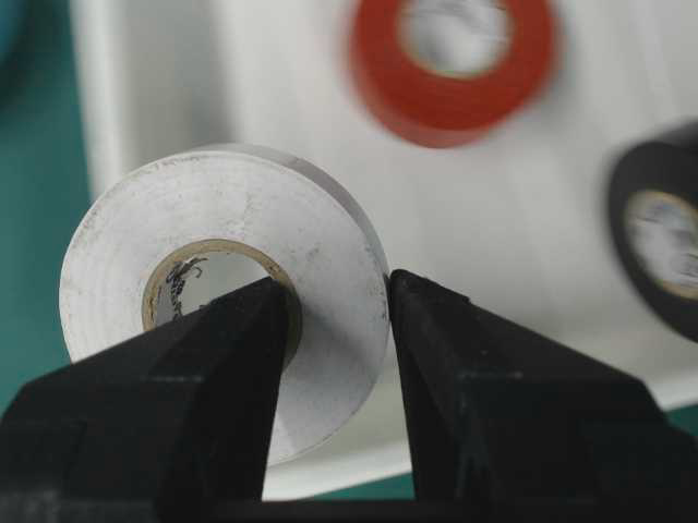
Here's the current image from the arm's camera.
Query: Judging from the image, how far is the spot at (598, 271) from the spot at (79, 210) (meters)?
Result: 0.185 m.
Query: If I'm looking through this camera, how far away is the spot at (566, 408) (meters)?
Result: 0.081 m.
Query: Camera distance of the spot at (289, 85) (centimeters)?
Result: 25.6 cm.
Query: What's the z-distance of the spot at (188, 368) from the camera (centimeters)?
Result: 9.5 cm.
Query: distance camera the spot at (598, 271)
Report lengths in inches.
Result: 10.1 in.
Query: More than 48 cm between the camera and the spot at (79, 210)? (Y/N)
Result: N.
